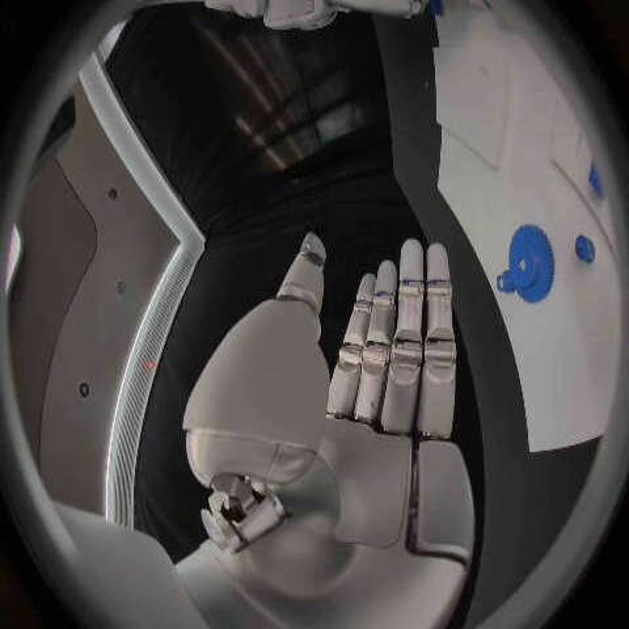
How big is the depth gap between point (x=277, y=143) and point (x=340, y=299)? approx. 150 mm
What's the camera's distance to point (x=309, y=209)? approx. 1162 mm
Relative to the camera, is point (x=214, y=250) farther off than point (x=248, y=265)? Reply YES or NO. YES
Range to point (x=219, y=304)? approx. 1185 mm
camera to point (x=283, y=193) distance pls approx. 1256 mm
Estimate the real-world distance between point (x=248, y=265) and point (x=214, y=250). approx. 696 mm
